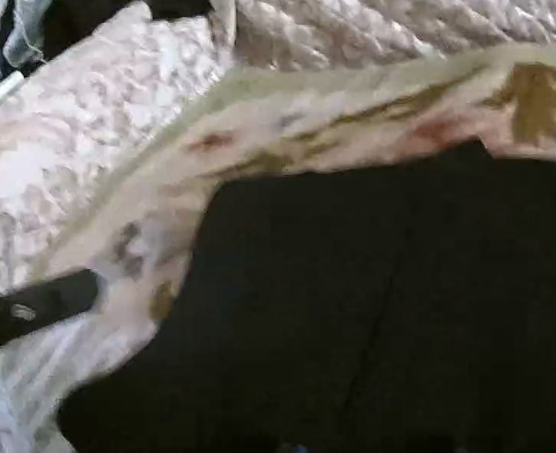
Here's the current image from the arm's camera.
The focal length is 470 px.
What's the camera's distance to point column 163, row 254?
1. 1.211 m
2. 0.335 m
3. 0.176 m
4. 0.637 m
2
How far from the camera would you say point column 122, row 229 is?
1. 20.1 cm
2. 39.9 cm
2
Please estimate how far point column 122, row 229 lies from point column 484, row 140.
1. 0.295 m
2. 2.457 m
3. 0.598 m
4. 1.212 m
1
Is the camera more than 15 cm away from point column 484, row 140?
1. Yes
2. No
1
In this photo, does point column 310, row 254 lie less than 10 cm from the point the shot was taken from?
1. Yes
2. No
2
